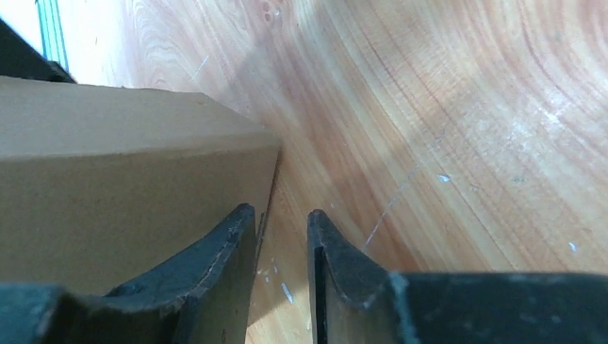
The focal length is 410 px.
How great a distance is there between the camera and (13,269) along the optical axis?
0.10 metres

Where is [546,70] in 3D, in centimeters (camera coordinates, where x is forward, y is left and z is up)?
(9.8, -5.9, 2.5)

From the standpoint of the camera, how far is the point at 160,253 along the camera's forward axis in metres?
0.13

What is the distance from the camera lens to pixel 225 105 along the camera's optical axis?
203 millimetres

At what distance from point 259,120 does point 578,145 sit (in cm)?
12.3

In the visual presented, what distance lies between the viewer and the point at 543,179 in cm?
9.9

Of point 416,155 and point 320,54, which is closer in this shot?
point 416,155

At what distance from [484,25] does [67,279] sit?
0.13 metres

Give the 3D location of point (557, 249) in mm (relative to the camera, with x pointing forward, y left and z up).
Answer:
(96, -60, -18)

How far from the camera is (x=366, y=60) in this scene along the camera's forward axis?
139mm

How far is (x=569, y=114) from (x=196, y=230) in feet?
0.38

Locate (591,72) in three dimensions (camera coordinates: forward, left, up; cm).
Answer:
(9.2, -6.5, 2.3)

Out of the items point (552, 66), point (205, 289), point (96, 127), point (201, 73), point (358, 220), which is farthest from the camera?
point (201, 73)

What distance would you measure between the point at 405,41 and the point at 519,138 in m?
0.05

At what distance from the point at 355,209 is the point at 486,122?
52 mm

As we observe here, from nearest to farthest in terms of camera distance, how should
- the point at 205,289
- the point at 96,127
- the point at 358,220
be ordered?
1. the point at 205,289
2. the point at 96,127
3. the point at 358,220

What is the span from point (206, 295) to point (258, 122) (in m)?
0.12

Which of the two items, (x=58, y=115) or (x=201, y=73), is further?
(x=201, y=73)

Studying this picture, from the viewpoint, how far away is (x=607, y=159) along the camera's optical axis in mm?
89

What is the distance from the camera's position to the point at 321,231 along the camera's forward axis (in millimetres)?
113

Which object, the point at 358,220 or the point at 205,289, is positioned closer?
the point at 205,289

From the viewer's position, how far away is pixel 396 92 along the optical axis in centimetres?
13.0

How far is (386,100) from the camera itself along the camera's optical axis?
0.13 m
